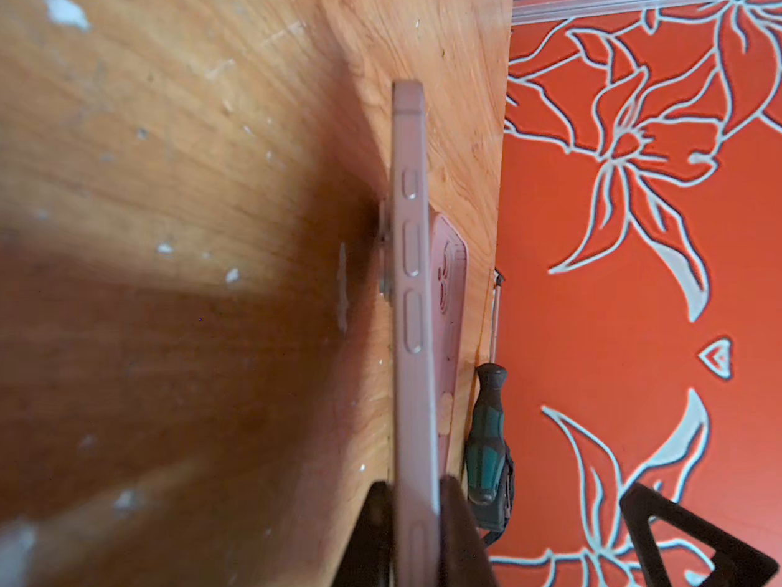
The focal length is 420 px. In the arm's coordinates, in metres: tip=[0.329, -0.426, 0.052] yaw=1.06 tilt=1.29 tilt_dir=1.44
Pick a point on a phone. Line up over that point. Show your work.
Phone: at (416, 480)
Going straight down, the gripper lands at: (276, 478)
Offset right in the image: about -0.019 m (as if seen from straight overhead; perspective puts the point's pixel right of the landing spot)
Offset up in the image: about 0.018 m
Image right, in the arm's axes = (cos(yaw), sin(yaw)) = (cos(1.06), sin(1.06)) = (0.489, 0.872)
Image up, in the arm's axes = (-sin(yaw), cos(yaw)) = (-0.872, 0.489)
Move = offset right * image right + offset up * image up = -0.019 * (0.489, 0.872) + 0.018 * (-0.872, 0.489) = (-0.025, -0.008) m
Goal = tip + move = (0.329, -0.426) + (-0.025, -0.008) = (0.304, -0.434) m
Distance to move = sqrt((-0.025)^2 + (-0.008)^2) = 0.026 m
Already lined up (within 0.02 m)? 0.026 >= 0.02, so no
